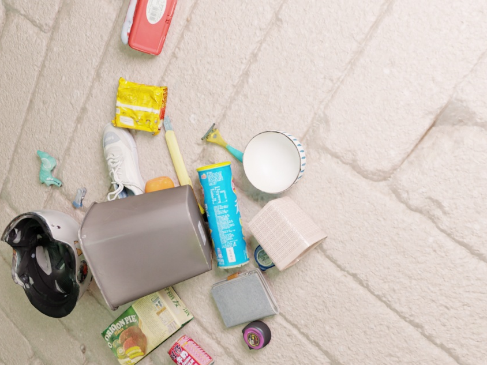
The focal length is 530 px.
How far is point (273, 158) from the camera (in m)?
0.96
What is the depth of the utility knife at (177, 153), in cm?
114.8
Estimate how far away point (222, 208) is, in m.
1.04
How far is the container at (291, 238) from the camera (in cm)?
100.1
